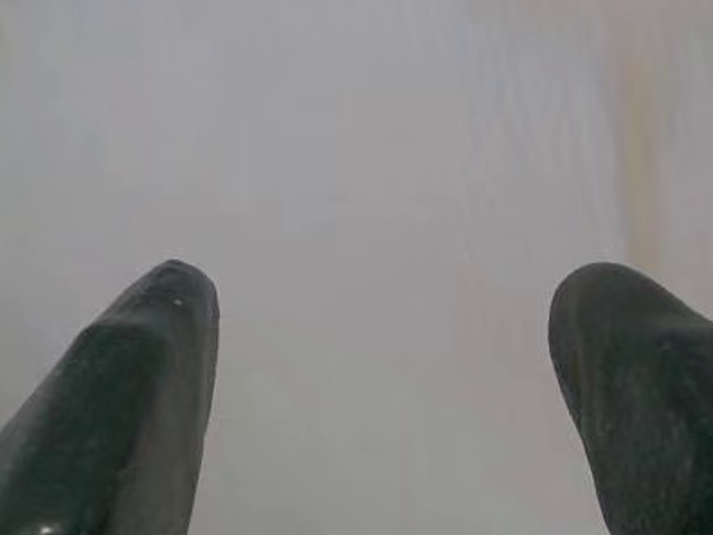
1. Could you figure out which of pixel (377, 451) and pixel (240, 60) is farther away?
Pixel (377, 451).
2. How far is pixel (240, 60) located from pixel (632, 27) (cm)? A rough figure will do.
Around 10 cm.
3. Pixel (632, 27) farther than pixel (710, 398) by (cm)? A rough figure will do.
Around 7 cm.
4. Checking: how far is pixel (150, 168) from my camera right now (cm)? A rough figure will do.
Around 25 cm.
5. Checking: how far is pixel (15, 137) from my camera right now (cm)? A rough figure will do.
Around 29 cm.
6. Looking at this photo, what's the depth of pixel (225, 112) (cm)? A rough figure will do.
Around 21 cm.
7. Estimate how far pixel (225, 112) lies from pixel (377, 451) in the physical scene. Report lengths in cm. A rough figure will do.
Around 15 cm.
